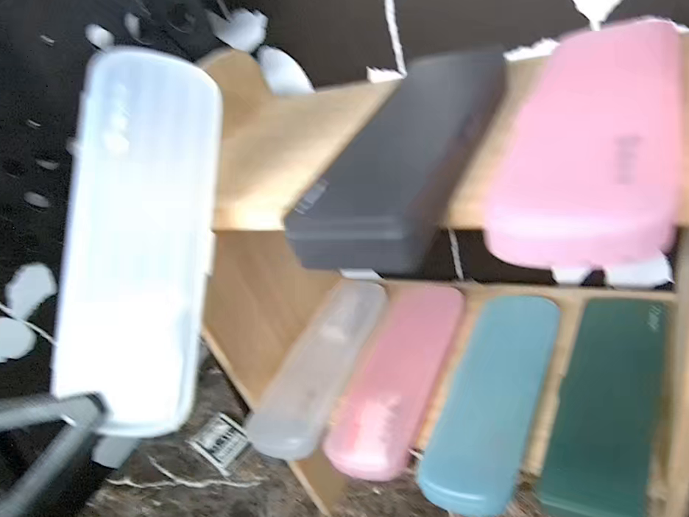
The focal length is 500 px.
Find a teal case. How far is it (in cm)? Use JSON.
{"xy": [467, 477], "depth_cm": 36.7}
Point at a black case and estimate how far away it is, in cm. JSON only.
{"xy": [369, 213], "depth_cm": 21.3}
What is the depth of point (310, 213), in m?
0.227
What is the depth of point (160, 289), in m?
0.288
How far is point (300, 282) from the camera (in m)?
0.545
